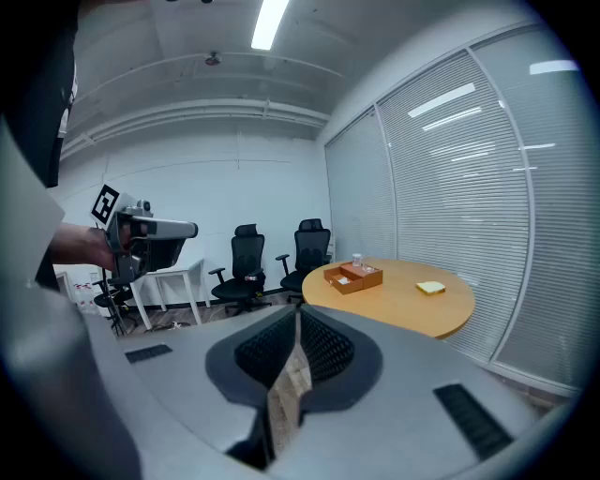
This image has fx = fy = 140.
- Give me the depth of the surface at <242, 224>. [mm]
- 1947 mm
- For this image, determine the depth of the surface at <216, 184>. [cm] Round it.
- 179 cm
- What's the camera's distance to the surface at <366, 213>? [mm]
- 1531 mm
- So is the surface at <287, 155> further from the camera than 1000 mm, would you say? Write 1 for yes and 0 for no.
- 1
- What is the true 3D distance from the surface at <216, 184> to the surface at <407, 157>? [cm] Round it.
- 230 cm
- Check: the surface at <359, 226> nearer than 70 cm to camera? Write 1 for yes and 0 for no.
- 0
